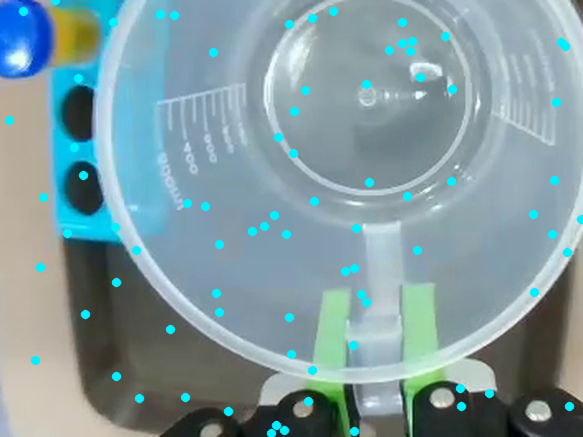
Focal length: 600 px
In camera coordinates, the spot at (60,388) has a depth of 0.41 m.
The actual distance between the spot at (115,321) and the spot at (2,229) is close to 0.10 m.
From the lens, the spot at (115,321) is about 0.38 m away.
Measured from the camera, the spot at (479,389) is 0.12 m away.
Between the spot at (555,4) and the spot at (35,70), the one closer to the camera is the spot at (555,4).
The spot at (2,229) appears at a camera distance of 0.39 m.
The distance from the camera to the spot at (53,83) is 0.29 m.
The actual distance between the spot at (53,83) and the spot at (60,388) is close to 0.23 m.
